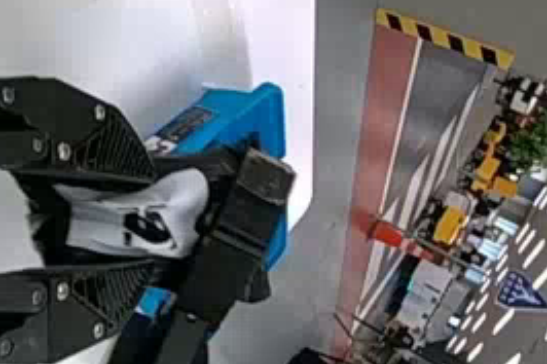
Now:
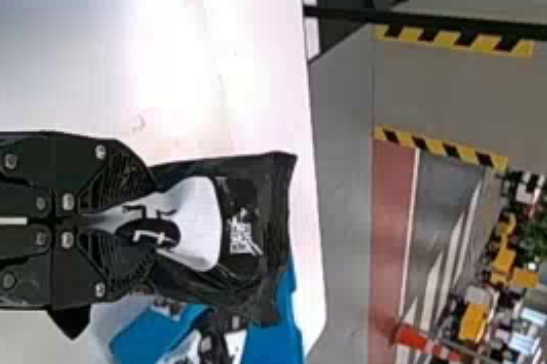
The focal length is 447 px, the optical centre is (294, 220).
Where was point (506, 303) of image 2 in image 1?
[483, 210]
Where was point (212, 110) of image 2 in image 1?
out of view
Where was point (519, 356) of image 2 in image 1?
[485, 261]
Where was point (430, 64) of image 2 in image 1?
out of view
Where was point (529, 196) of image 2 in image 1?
[524, 105]
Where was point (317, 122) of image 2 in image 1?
out of view
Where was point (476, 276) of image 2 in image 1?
[457, 182]
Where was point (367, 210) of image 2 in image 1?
[359, 103]
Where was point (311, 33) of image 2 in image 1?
out of view
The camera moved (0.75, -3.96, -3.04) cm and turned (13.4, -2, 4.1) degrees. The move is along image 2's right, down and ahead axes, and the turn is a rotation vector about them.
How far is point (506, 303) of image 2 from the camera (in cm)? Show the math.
Same point in image 1: (483, 210)
Lens distortion: small
Corrected for the turn = (483, 210) rotated by (-13.4, 2, -4.1) degrees = (508, 302)
Disparity in x = 508 - 506 = 2 px, too small to triangulate
Depth by eye ≈ 822.8 cm
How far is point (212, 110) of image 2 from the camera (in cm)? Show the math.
Same point in image 1: out of view, so can't triangulate
Depth by eye ≈ 45.7 cm
